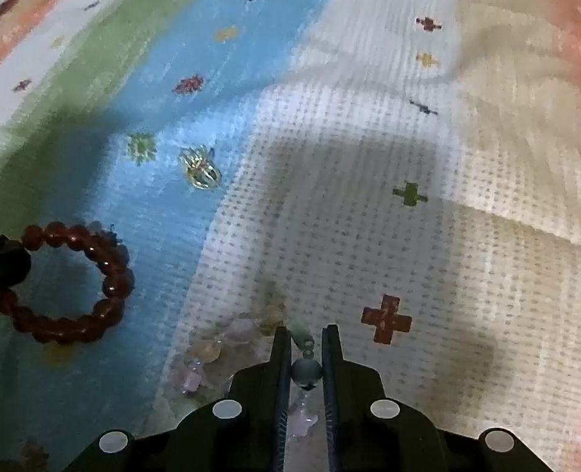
> Depth of the spot at pixel (397, 281) from the viewer? Measure in metres.
0.147 m
> Estimate depth: the spot at pixel (385, 339). Measure in metres.
0.138 m
> Along the viewing direction, how far away is the spot at pixel (400, 358)? Measure in metres.
0.134 m
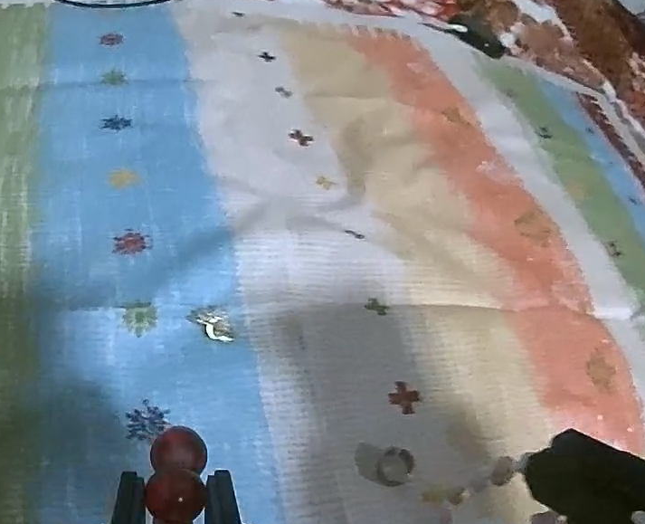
> Depth of the spot at pixel (544, 128) from the viewer? Measure in metres.
0.632 m
> Estimate depth: the spot at pixel (110, 7). Measure in metres.
0.495 m
> Along the viewing direction, how far away is the spot at pixel (300, 339)? Measure in metres.
0.306 m
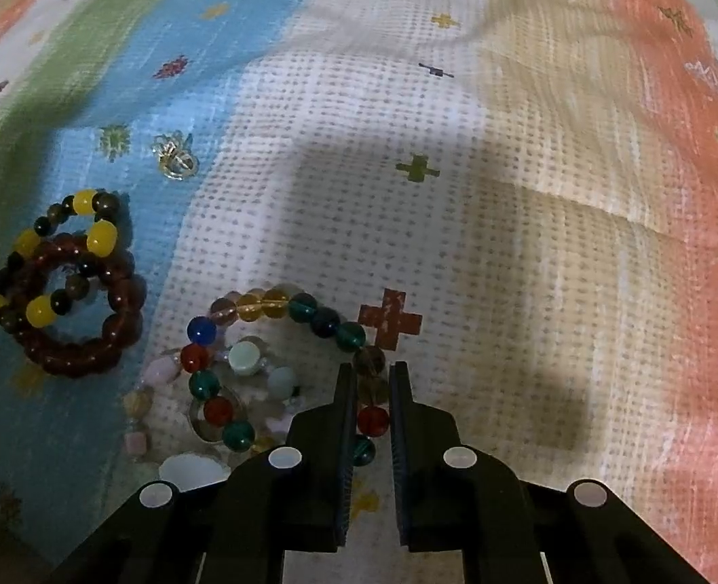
> Depth of the spot at pixel (163, 439) from the viewer? Measure in metres.
0.125 m
> Estimate depth: the spot at pixel (605, 279). Measure in metres.
0.135 m
> Along the viewing direction, how far away is the spot at pixel (582, 218)? Measure in metres.
0.143 m
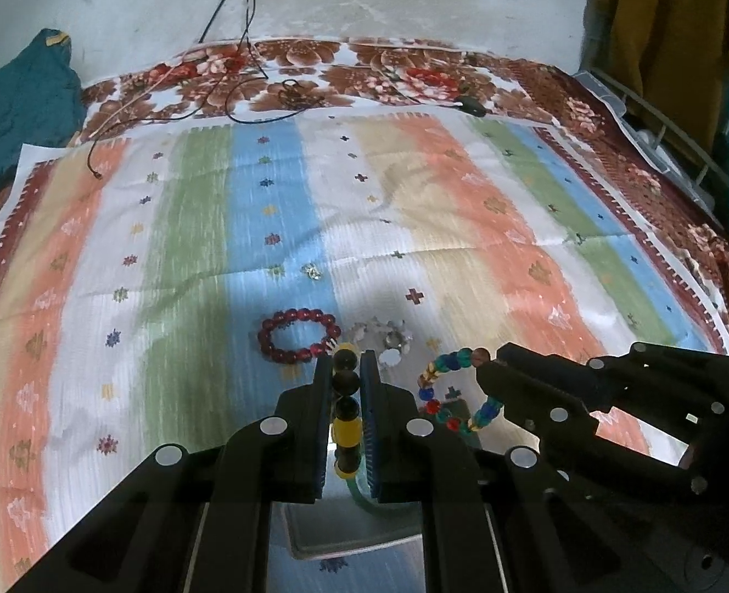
> Depth of the spot at pixel (378, 286) from the viewer? Measure in metres.
0.370 m
> Estimate depth: the spot at pixel (215, 278). Measure in metres.
0.350 m
> Along the viewing direction, how far away is the spot at pixel (89, 387)? Measure in metres.
0.247 m
